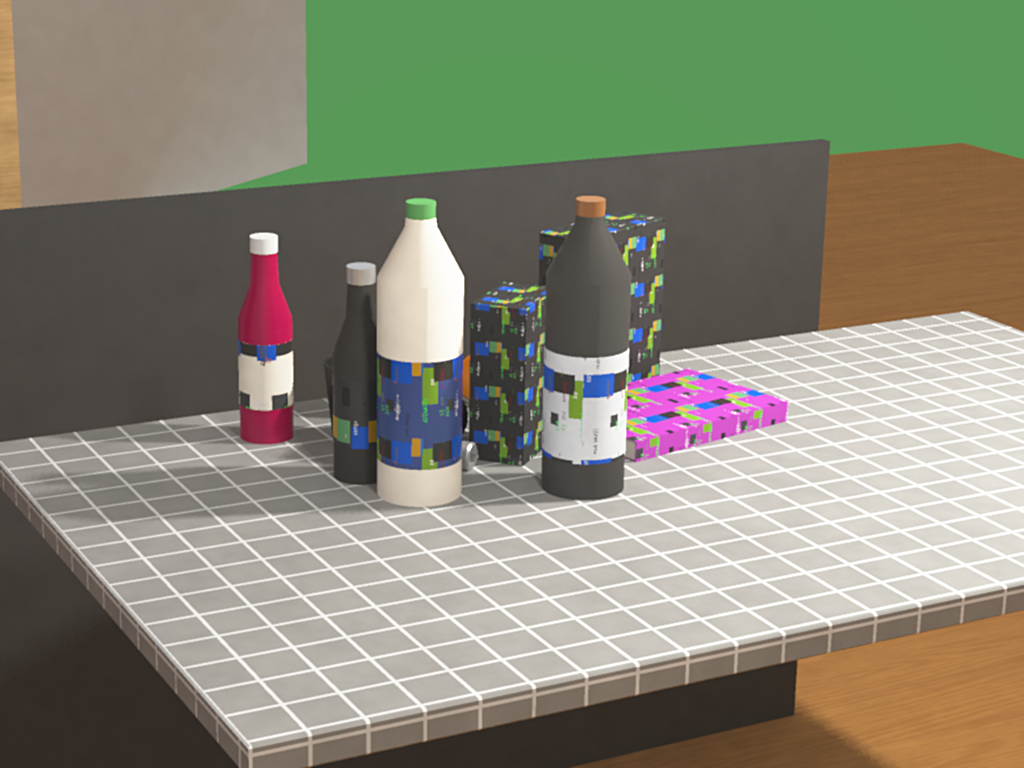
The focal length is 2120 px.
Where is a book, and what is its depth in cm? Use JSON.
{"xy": [692, 412], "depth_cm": 242.9}
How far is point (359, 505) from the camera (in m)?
2.188
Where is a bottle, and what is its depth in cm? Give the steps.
Pixel: (586, 361)
Edges: (583, 500), (590, 196)
Size in pixels = √((590 - 583)² + (500 - 196)²) = 304 px
Real size ≈ 31.7 cm
Depth = focal length × real size / size in pixels = 2120 × 31.7 / 304 = 221.1 cm
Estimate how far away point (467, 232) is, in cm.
297.7
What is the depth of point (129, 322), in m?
2.777
